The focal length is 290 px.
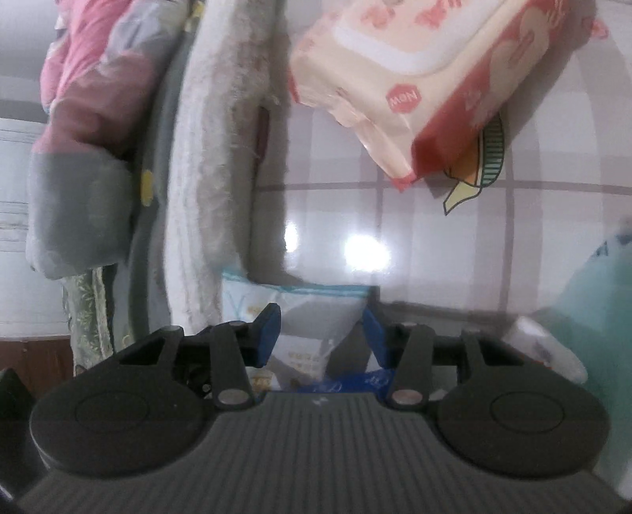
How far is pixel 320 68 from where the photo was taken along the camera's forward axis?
130mm

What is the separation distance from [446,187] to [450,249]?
0.032 metres

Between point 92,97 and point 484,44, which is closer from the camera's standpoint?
point 484,44

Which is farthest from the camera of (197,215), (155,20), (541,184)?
(155,20)

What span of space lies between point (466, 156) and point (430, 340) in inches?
4.02

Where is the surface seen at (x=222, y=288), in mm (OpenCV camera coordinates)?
(-63, 28, 175)

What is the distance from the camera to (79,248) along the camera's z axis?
253 mm

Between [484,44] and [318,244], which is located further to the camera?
[318,244]

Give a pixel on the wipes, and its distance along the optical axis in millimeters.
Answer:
(426, 63), 97 millimeters

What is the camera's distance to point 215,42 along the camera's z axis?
0.186 m

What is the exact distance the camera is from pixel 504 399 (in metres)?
0.050

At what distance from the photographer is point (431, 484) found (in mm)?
32

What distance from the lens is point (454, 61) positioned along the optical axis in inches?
3.54

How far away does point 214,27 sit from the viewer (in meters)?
0.193

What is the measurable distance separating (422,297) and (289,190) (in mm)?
112

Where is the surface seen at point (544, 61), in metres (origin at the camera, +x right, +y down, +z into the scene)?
(0.123, -0.101, 0.104)

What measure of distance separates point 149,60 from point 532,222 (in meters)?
0.424

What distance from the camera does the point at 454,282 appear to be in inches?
5.55
